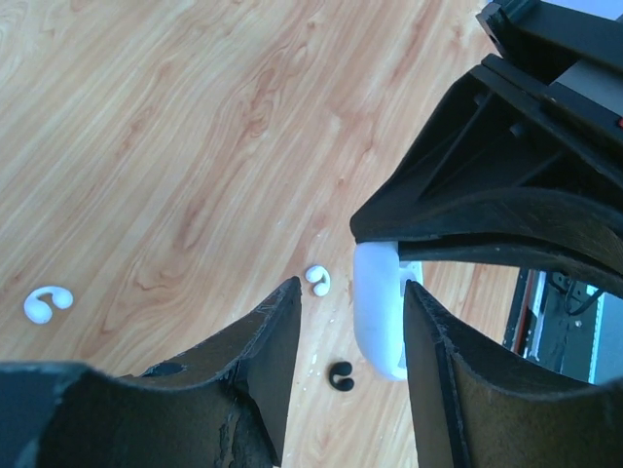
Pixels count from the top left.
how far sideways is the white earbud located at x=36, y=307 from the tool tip 21.8 centimetres to the left
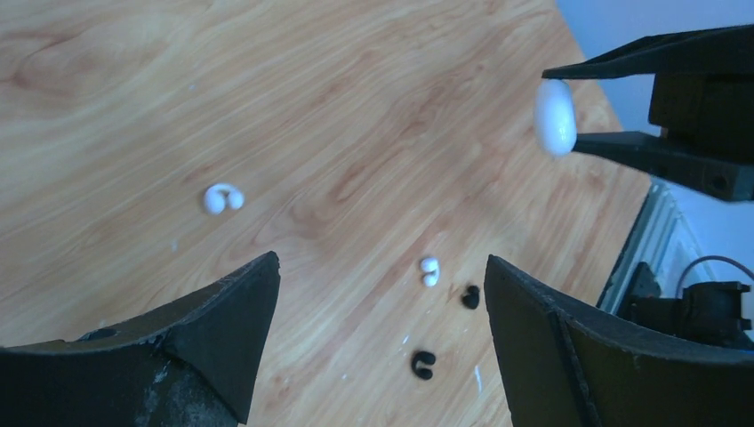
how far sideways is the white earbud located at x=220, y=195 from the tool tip 12.4 centimetres to the left
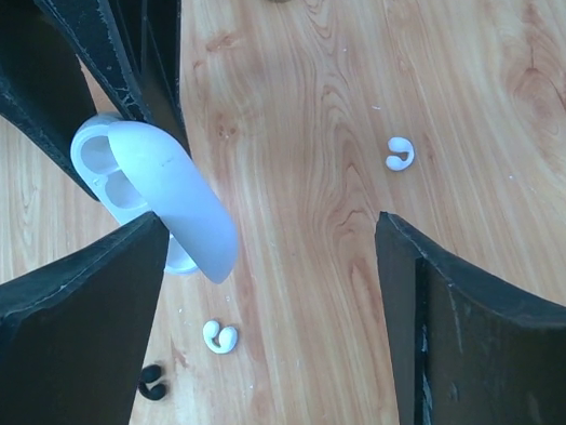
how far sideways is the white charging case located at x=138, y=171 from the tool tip 3.7 centimetres to the left
